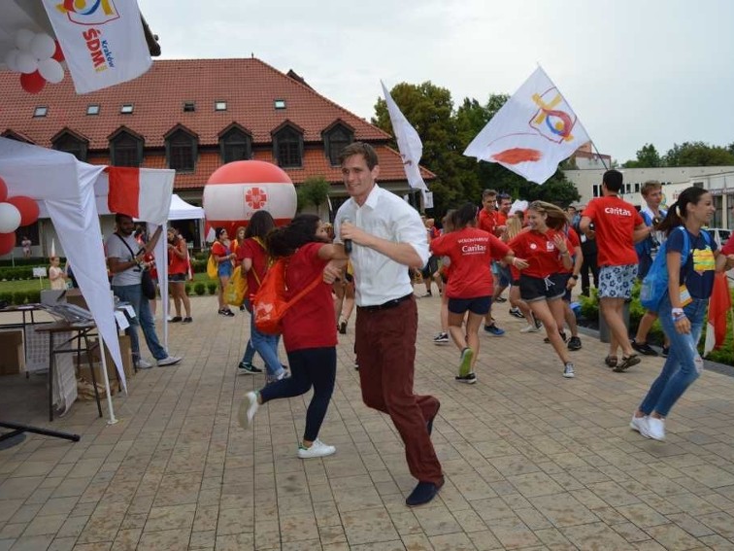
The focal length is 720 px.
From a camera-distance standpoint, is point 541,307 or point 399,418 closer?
point 399,418

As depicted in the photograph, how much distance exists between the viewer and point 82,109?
37088mm

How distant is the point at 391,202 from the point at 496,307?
9467 millimetres

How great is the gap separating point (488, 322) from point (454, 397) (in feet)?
13.0

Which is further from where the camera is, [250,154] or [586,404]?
[250,154]

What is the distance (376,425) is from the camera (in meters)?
5.86

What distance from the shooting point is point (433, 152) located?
165 feet

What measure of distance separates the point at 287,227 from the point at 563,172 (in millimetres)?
69248

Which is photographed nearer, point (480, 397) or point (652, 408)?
point (652, 408)

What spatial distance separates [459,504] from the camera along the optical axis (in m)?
4.09

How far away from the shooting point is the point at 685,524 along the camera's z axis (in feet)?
12.1

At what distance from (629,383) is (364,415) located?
2.66m

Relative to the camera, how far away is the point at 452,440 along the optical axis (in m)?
5.35

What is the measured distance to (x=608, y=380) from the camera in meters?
7.06

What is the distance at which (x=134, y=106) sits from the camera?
124ft

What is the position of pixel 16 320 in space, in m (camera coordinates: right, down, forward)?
(-7.60, 0.97, 15.73)

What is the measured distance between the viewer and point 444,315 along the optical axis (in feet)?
27.6

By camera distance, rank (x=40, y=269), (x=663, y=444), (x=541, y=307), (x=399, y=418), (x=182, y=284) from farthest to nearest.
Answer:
(x=40, y=269) → (x=182, y=284) → (x=541, y=307) → (x=663, y=444) → (x=399, y=418)

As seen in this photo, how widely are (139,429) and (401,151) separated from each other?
6.72 meters

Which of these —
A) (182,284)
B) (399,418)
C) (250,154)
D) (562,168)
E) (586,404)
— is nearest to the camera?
(399,418)

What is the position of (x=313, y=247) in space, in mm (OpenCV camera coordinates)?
(-357, -187, 4766)

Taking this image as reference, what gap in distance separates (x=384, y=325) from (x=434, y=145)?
4673 centimetres

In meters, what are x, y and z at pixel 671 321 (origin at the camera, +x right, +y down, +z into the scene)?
(2.12, 0.32, 4.94)
